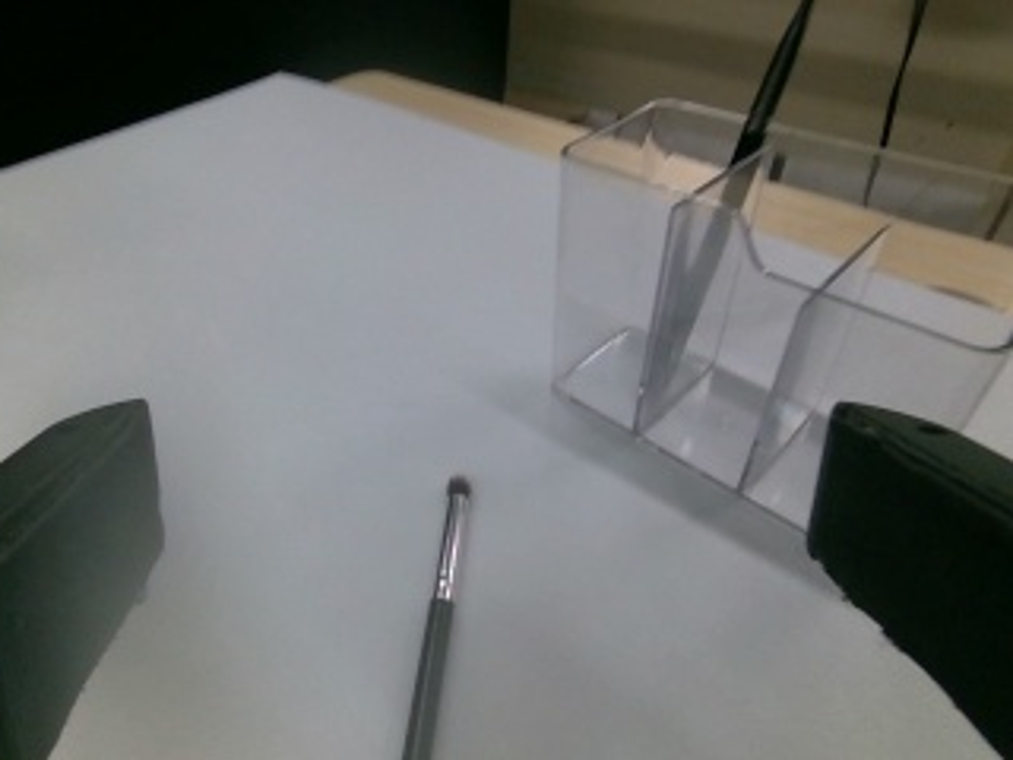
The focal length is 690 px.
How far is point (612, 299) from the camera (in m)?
0.233
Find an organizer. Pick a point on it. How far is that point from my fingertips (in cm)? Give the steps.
Where the fingertips would meet: at (474, 418), depth ≈ 11.2 cm
Organizer: at (736, 315), depth ≈ 19.9 cm
Forward = object depth - fingertip depth = 19.9 - 11.2 = 8.7 cm
Right of the fingertips ≈ 8.3 cm
Down from the fingertips ≈ -2.5 cm
Total distance = √(forward² + right² + down²) = √(8.7² + 8.3² + (-2.5)²) = 12.3 cm
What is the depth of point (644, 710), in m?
0.185
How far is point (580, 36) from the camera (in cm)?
155.1
